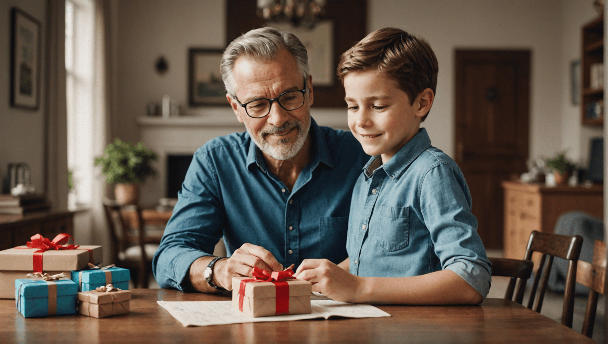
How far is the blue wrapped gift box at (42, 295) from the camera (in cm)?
88.4
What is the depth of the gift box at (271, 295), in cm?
88.5
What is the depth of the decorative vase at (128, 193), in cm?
480.5
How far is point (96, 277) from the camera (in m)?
0.955
